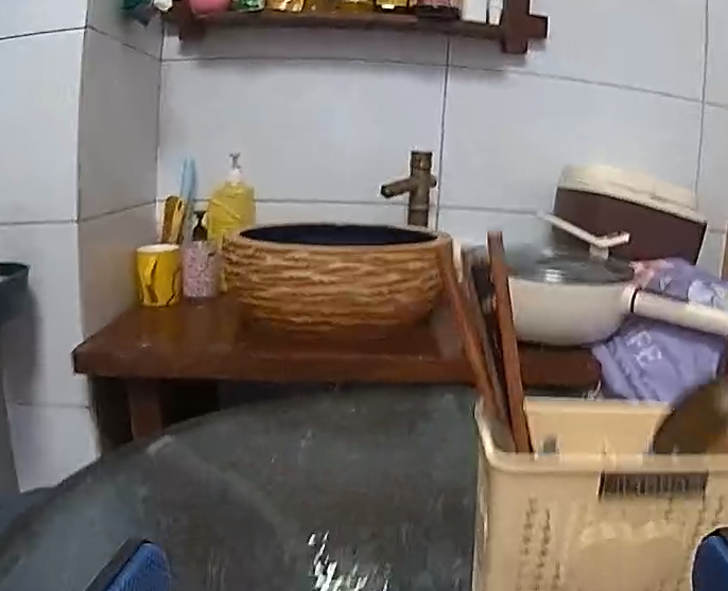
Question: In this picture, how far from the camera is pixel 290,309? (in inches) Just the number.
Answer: 37.5

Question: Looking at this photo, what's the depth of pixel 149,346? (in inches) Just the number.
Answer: 36.8

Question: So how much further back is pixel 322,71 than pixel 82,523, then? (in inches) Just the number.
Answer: 32.1

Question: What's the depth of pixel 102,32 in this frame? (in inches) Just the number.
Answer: 36.8

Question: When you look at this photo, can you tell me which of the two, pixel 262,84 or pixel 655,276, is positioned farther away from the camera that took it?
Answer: pixel 262,84

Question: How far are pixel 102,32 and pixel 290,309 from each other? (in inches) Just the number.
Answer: 21.7

